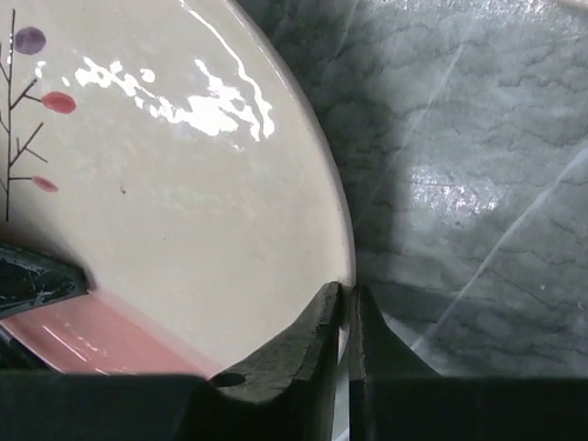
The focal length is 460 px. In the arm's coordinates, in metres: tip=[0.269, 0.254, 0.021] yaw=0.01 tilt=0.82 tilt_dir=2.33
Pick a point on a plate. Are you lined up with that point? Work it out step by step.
Plate: at (153, 153)
Where the gripper would land, going straight down: (364, 285)
Gap right in the image ~ -0.064 m
Gap up in the image ~ 0.044 m
Image right, in the arm's axes = (cos(yaw), sin(yaw)) = (cos(0.01), sin(0.01)) = (1.000, 0.010)
Image up, in the arm's axes = (-sin(yaw), cos(yaw)) = (-0.010, 1.000)
Move = gap right * image right + gap up * image up = -0.064 * (1.000, 0.010) + 0.044 * (-0.010, 1.000) = (-0.064, 0.043) m
New position = tip + move = (0.269, 0.254) + (-0.064, 0.043) = (0.205, 0.297) m
Distance to move = sqrt((-0.064)**2 + 0.043**2) = 0.077 m
Lined up (within 0.02 m)? 0.077 >= 0.02, so no
